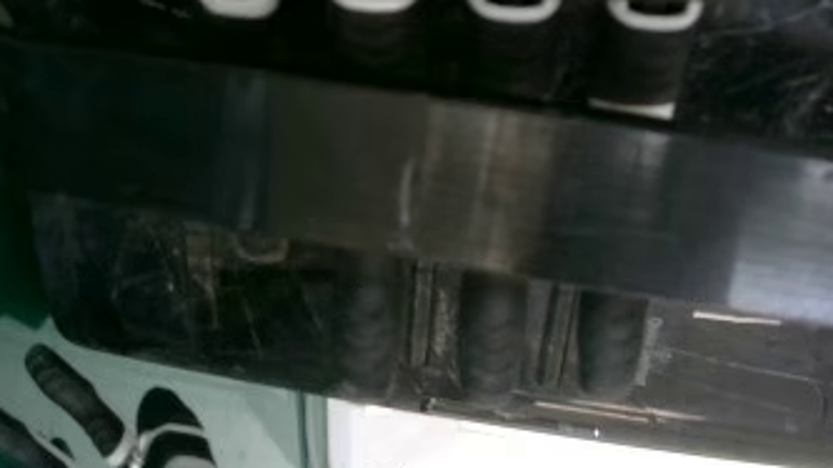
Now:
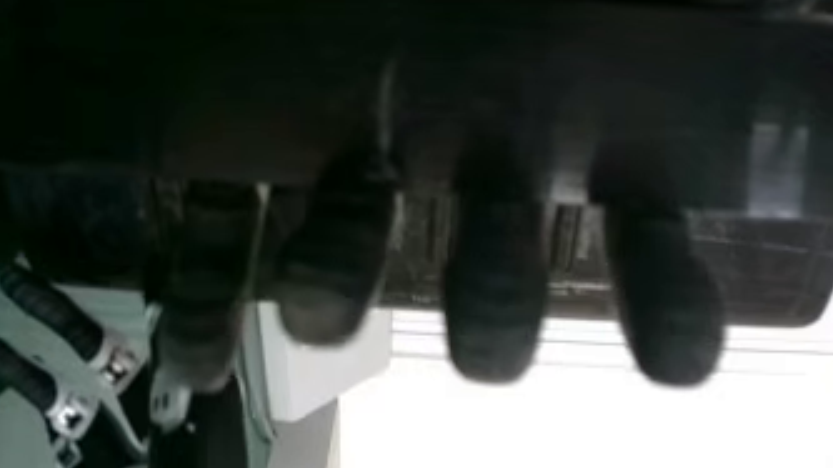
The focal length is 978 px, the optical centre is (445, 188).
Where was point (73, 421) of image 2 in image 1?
out of view
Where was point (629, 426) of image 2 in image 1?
out of view
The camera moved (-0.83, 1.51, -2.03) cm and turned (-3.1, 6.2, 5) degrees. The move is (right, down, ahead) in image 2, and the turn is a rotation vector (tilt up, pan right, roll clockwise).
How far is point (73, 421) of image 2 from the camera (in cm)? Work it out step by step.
In image 1: out of view, so can't triangulate
Depth: about 23.3 cm
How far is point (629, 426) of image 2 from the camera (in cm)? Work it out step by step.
In image 1: out of view, so can't triangulate
Depth: about 71.9 cm
